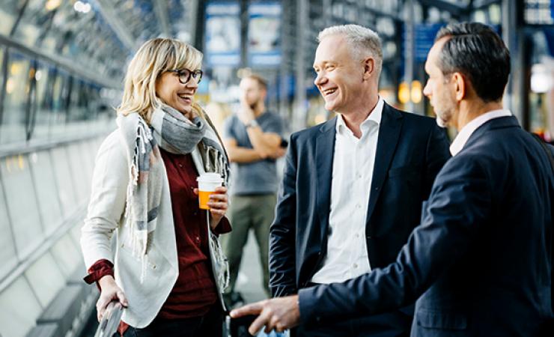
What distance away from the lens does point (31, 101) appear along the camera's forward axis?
11438mm

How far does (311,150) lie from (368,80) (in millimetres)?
356

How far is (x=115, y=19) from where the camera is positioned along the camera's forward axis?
20578 millimetres

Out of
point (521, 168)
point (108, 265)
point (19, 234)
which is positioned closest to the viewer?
point (521, 168)

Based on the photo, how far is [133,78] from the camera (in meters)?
3.15

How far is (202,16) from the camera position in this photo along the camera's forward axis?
44.2 ft

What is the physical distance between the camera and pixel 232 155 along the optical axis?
6625mm

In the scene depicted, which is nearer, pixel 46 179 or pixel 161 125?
pixel 161 125

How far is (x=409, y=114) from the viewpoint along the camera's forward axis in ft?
10.4

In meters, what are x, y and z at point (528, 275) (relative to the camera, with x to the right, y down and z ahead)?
(0.69, 0.29, 2.21)

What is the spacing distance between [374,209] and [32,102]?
935cm

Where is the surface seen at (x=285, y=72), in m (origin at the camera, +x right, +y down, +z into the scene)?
(0.25, -2.84, 23.83)

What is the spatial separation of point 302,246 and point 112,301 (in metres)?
0.74

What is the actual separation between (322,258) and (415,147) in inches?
21.6

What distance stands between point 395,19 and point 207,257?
24.1 metres

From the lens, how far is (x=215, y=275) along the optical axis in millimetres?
3176

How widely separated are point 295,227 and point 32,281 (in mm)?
4446

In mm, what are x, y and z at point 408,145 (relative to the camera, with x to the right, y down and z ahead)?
(497, -86, 3055)

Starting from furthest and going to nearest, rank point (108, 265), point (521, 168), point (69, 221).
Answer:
1. point (69, 221)
2. point (108, 265)
3. point (521, 168)

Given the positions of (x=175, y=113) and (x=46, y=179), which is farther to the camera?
(x=46, y=179)

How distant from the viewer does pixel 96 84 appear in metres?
24.6

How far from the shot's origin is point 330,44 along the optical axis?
3.15m

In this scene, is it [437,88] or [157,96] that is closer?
[437,88]
